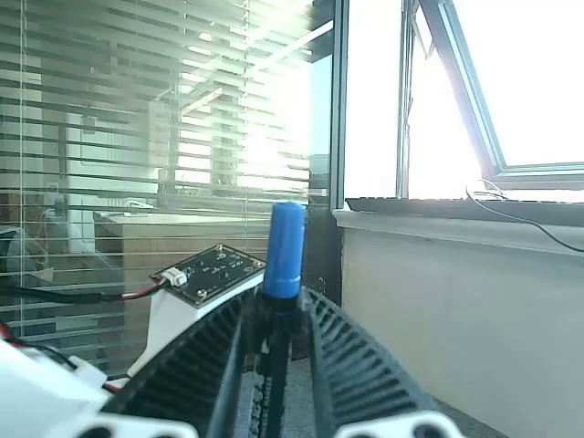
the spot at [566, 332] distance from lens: 45 centimetres
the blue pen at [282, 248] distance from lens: 12 centimetres
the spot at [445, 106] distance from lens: 94 centimetres
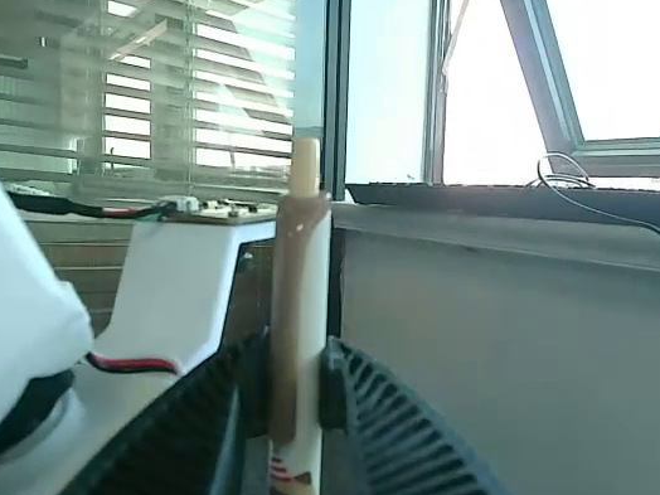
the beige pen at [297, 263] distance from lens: 12 centimetres
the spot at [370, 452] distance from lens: 9 centimetres
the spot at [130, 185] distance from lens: 59 centimetres
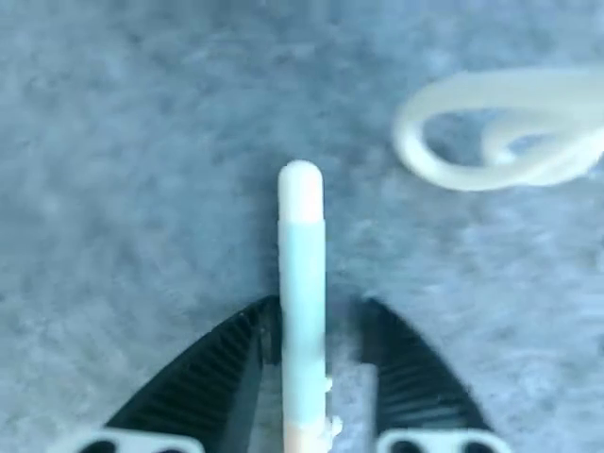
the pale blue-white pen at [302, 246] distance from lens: 10 centimetres
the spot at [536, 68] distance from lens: 10 centimetres
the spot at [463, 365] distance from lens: 12 centimetres
